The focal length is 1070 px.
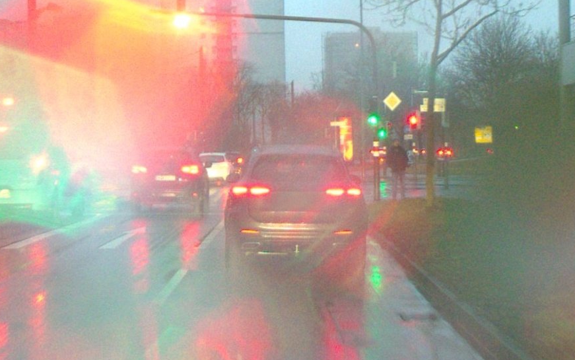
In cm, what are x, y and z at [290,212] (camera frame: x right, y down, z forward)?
(3, 38, 1307)

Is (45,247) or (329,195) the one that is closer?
(329,195)

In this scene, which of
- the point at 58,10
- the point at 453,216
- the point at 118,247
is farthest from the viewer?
the point at 58,10

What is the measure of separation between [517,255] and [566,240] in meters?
0.82

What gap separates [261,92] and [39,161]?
10.3 m

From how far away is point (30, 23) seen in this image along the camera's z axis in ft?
118

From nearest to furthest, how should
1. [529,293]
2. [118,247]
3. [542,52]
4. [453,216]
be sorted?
[529,293] < [118,247] < [453,216] < [542,52]

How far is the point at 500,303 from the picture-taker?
9.90 m

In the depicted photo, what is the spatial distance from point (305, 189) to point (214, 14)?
20.8 metres

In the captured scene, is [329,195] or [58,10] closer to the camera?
[329,195]

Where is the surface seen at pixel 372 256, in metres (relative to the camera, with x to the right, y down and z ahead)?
(1.05, 0.90, 13.10)

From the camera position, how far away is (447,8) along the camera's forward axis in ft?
73.3

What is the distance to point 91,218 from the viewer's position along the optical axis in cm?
2419

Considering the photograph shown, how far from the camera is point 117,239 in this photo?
18.6 meters

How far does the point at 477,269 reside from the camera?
479 inches

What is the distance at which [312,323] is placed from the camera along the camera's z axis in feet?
42.5

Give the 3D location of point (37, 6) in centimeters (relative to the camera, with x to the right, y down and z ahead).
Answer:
(-840, -558, 3618)

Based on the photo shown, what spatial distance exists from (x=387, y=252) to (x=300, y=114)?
1.94 metres

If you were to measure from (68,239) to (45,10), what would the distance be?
52.3ft

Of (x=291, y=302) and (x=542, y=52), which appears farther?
(x=542, y=52)

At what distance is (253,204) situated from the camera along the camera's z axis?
1305 cm

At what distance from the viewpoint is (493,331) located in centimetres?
890

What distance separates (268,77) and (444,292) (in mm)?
3269
